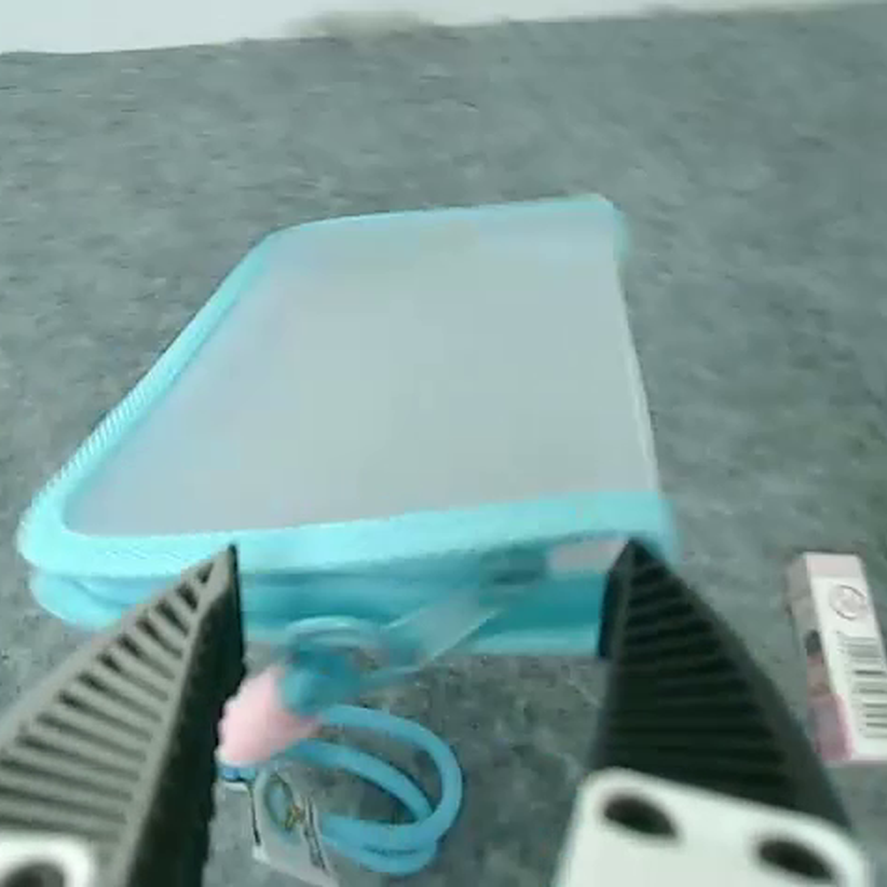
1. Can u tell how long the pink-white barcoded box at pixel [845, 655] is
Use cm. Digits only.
5.7
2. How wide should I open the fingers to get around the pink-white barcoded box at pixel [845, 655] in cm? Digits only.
2.3
